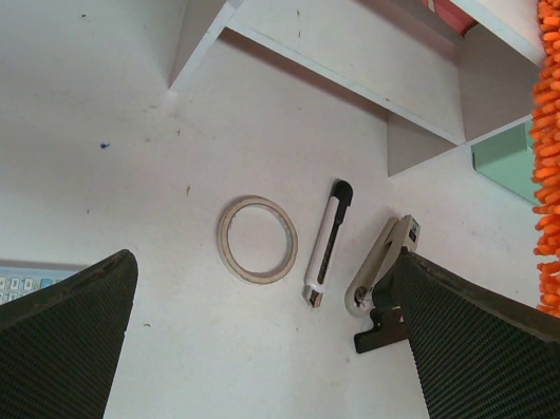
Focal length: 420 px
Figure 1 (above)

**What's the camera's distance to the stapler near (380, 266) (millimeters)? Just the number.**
494

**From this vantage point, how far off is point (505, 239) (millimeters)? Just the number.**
705

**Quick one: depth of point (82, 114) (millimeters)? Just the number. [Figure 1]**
377

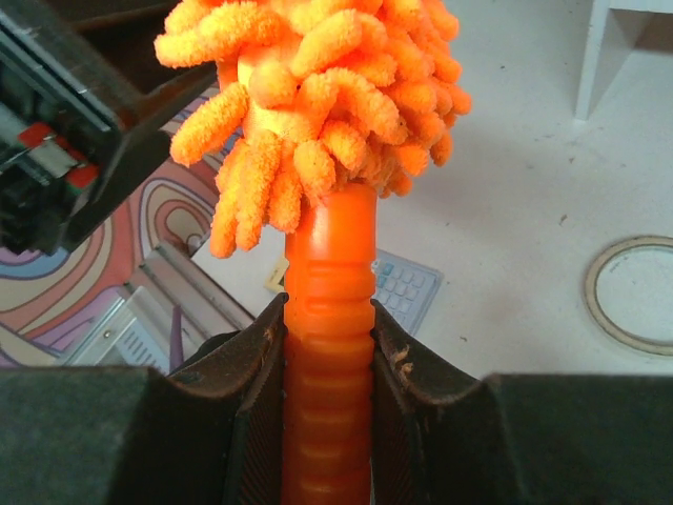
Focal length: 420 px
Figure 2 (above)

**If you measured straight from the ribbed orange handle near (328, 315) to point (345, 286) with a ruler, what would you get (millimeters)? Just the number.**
8

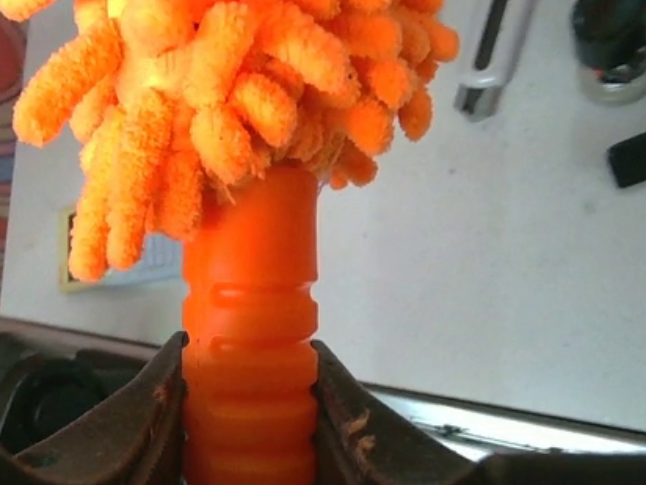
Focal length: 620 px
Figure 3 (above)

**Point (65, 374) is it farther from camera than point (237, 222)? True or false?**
true

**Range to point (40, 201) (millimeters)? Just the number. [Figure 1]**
338

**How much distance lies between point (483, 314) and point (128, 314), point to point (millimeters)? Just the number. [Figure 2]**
400

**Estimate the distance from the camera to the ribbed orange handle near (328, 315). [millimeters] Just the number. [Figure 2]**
104

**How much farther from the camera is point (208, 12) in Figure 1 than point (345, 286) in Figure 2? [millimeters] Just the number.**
265

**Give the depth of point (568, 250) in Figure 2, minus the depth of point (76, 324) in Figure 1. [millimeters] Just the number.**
238

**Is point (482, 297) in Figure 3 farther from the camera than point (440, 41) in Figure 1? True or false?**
false

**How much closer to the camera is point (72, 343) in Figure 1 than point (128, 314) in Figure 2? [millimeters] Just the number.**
394

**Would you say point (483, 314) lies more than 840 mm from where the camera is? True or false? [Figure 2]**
false

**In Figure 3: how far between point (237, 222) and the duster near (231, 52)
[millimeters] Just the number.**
27

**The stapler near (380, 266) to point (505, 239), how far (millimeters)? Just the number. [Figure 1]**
335

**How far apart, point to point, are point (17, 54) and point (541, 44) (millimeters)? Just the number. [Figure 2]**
500

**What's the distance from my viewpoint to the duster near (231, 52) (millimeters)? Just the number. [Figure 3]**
90

